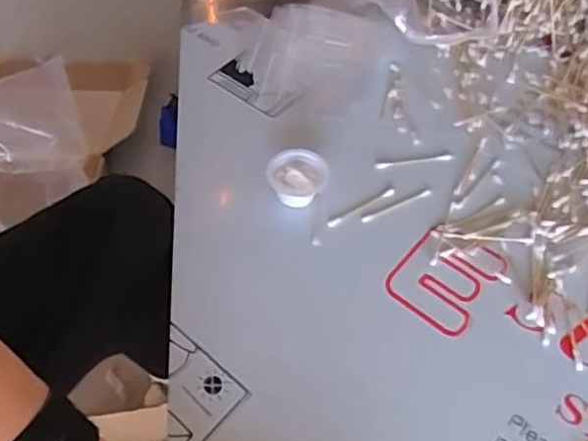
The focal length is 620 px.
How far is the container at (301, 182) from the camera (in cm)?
56.1
